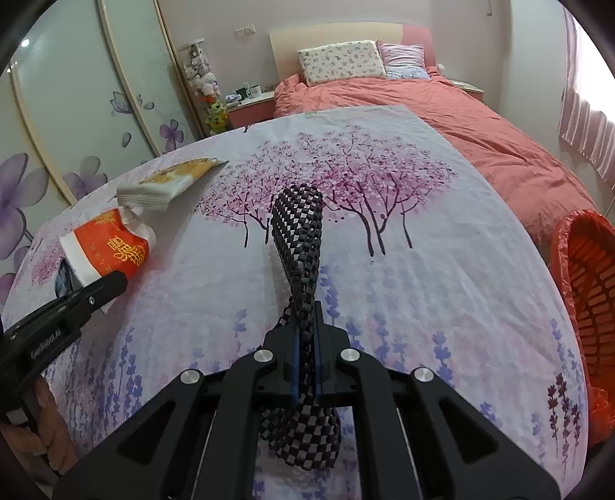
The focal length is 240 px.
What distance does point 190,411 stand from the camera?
0.159 ft

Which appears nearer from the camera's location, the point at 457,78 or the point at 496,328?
the point at 496,328

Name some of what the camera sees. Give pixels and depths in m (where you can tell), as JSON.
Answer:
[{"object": "black-and-white checkered net sleeve", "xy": [298, 215]}, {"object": "bed", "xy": [480, 127], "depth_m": 0.804}, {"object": "orange basket", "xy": [587, 292]}]

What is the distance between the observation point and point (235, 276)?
156 millimetres

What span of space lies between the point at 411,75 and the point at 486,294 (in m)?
2.078

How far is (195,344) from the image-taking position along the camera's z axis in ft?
0.416

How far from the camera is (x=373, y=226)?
0.163 m

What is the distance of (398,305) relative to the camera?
123mm

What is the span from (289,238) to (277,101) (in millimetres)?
1599

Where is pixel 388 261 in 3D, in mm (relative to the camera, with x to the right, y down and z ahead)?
(51, 7, 143)

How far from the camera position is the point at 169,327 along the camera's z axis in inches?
5.39

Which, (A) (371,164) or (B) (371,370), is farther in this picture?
(A) (371,164)

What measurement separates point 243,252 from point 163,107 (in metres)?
1.906

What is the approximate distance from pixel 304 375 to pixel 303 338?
0.016 m

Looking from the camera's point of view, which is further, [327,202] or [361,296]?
[327,202]

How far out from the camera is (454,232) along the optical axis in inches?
5.77

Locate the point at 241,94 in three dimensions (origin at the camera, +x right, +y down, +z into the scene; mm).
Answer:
(-569, -1348, 1657)

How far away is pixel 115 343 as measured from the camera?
13.1 cm
